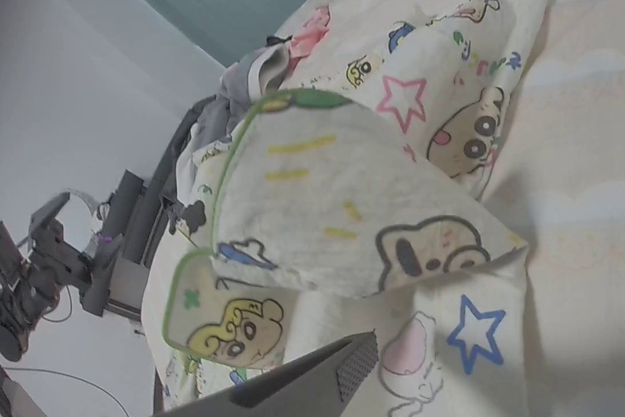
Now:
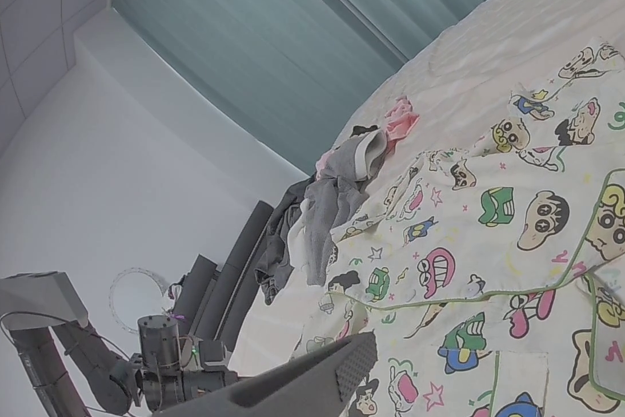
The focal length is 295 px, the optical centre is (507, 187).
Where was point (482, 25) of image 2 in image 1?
out of view
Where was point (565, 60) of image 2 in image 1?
out of view
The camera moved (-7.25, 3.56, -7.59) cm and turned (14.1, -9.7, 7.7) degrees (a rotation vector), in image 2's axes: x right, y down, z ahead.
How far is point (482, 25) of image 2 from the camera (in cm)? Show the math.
Match in image 1: out of view, so can't triangulate
Depth by eye ≈ 80.7 cm
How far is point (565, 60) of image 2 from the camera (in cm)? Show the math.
Match in image 1: out of view, so can't triangulate
Depth by eye ≈ 35.7 cm
